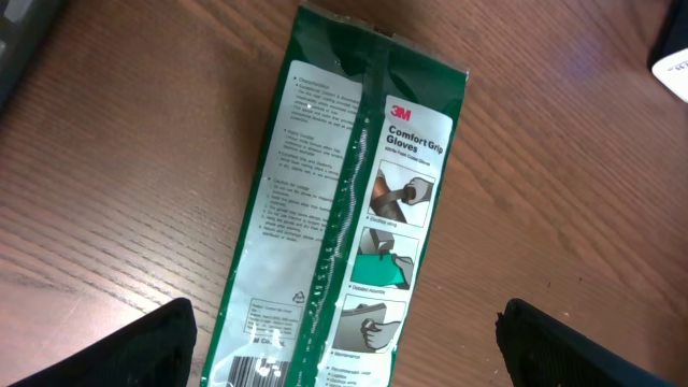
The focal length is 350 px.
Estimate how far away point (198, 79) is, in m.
0.221
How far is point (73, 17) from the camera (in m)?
0.199
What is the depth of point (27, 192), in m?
0.197
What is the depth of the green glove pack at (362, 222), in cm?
25.4
